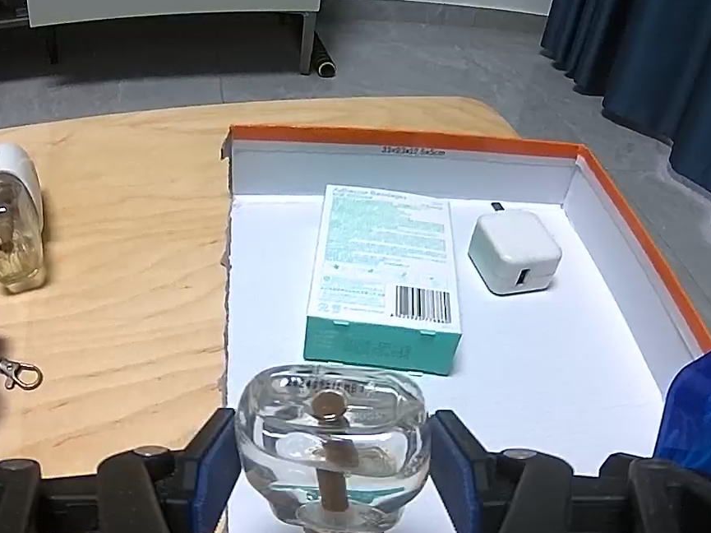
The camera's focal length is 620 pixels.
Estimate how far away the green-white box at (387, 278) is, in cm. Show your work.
Actual size ≈ 6.9 cm
Edge pixels: (312, 271), (456, 286)
Size in the image = √((456 - 312)² + (286 - 271)²) = 145 px
Distance = focal length × actual size / size in the image = 620 × 6.9 / 145 = 29.5 cm
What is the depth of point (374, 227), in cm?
31.4
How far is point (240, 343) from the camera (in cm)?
29.4
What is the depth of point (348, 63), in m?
1.446
